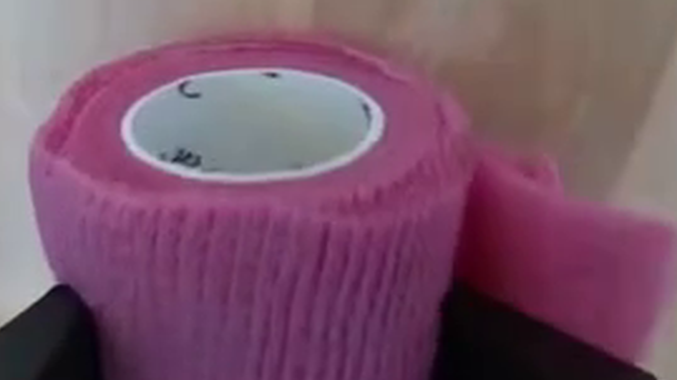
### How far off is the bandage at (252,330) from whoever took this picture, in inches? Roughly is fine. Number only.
3

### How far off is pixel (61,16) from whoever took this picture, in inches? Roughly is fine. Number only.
5

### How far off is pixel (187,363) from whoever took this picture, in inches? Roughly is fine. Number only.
4

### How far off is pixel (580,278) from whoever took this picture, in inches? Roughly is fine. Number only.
4

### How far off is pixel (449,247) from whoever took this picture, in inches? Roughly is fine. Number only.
4

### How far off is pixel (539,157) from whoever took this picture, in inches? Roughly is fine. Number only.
5

